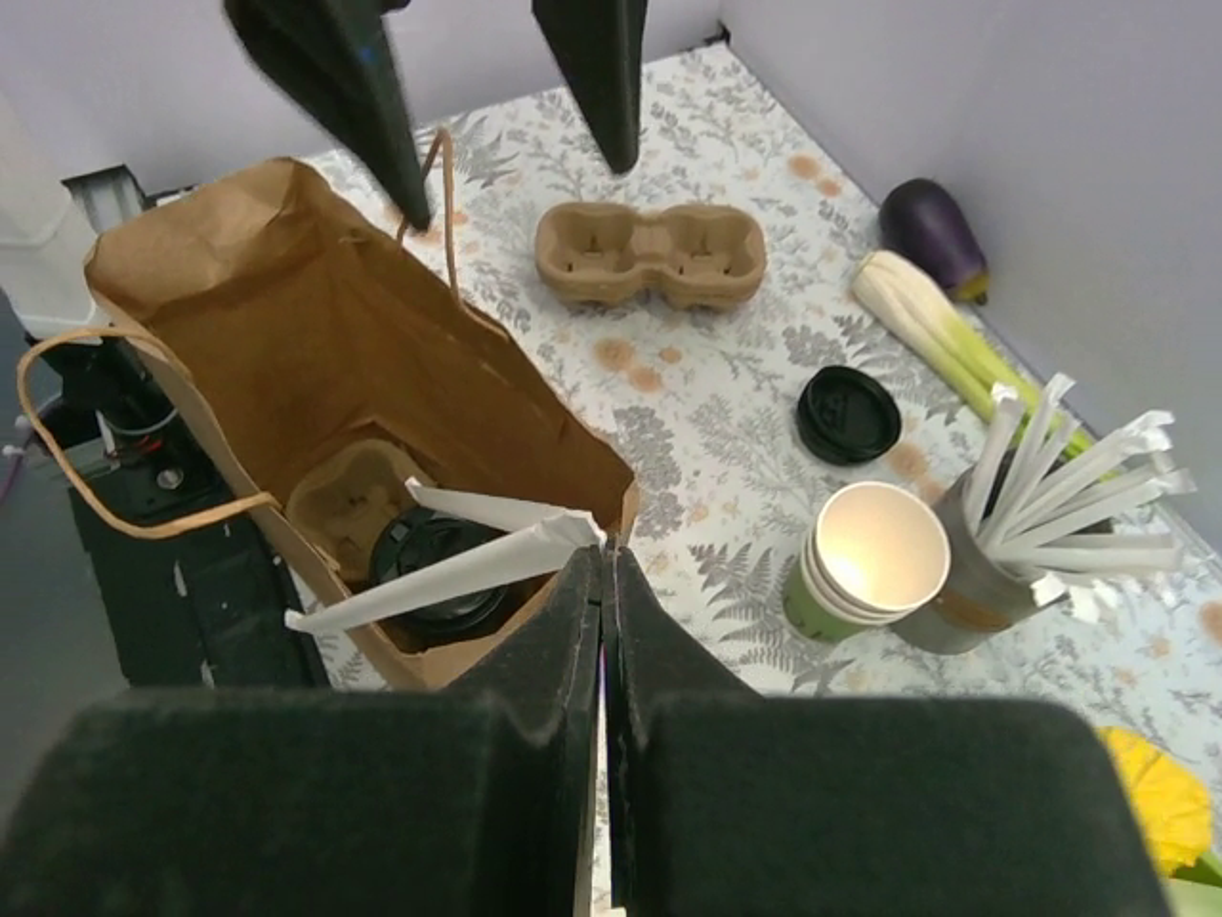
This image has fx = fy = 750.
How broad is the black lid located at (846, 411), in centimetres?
About 8.9 centimetres.
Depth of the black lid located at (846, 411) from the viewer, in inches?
About 26.6 inches.
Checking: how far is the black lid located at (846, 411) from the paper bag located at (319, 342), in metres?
About 0.445 metres.
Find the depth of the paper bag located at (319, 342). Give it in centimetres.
About 49.1 centimetres.
